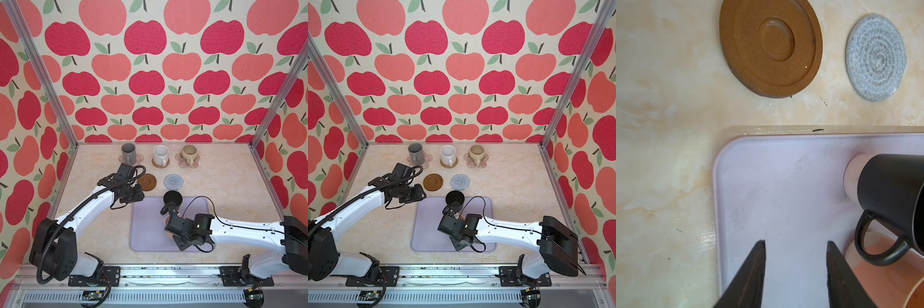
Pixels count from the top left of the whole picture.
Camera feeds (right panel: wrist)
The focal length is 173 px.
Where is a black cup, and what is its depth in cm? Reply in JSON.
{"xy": [912, 197], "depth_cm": 14.4}
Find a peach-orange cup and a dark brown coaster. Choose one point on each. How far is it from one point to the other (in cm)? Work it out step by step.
Peach-orange cup: at (907, 275), depth ≈ 17.6 cm
Dark brown coaster: at (770, 48), depth ≈ 18.2 cm
Offset in the image plane ≈ 26.1 cm
Depth offset = 18.2 − 17.6 = 0.6 cm
Total distance = √(offset in the image plane² + depth offset²) = √(26.1² + 0.6²) = 26.1 cm
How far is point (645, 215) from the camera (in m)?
0.16
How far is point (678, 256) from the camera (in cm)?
17.1
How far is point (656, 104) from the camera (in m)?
0.15
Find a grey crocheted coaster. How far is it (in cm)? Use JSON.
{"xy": [876, 57], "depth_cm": 23.5}
